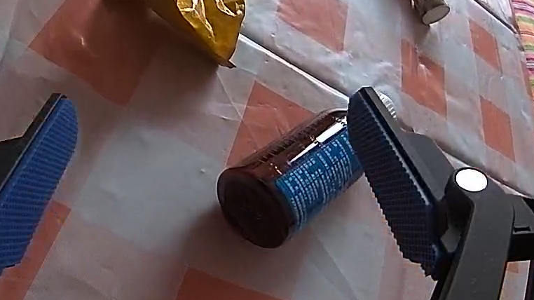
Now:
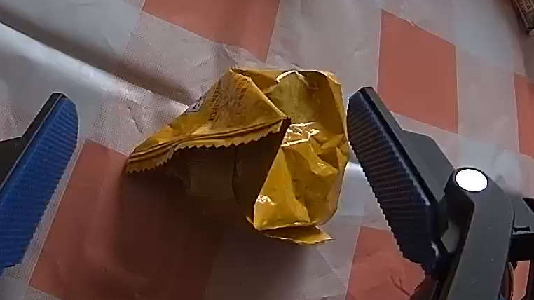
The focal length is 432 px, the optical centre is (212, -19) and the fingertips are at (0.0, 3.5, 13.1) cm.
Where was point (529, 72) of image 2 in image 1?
[418, 44]
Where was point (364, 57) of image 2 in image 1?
out of view
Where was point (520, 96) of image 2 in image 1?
[406, 55]
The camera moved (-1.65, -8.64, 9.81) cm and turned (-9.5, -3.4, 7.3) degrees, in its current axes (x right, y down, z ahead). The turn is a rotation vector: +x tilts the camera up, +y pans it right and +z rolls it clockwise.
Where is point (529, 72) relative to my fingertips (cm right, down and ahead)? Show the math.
In image 1: (418, 44)
Lens distortion: too large to triangulate
Depth ≈ 23.0 cm
Right of the camera ≈ 21.5 cm
Down from the camera ≈ 6.2 cm
Offset = (right, down, depth) − fingertips = (21.5, 6.2, 23.0) − (0.0, 3.5, 13.1) = (21.5, 2.7, 9.9) cm
Would closing now pinch that exact spot? no
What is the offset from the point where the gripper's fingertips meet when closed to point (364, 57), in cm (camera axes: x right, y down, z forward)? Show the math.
In image 1: out of view, so can't triangulate
Depth ≈ 19.1 cm
Right of the camera ≈ 7.1 cm
Down from the camera ≈ 3.6 cm
Offset = (right, down, depth) − fingertips = (7.1, 3.6, 19.1) − (0.0, 3.5, 13.1) = (7.1, 0.1, 6.0) cm
Would closing now pinch that exact spot? no
